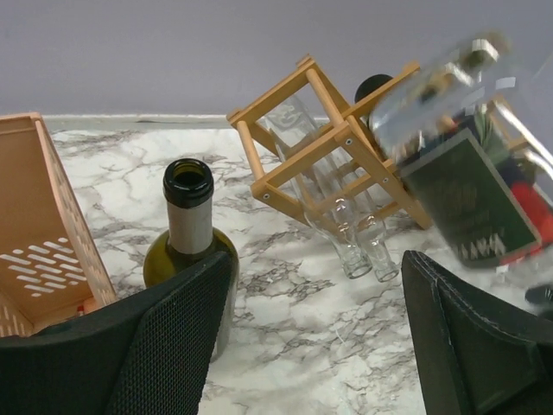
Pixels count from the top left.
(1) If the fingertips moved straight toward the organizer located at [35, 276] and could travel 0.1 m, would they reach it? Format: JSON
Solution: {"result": false}
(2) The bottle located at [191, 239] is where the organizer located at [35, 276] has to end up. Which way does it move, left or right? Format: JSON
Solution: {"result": "right"}
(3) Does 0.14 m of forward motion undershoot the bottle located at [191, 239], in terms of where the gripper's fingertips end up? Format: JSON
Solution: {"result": false}
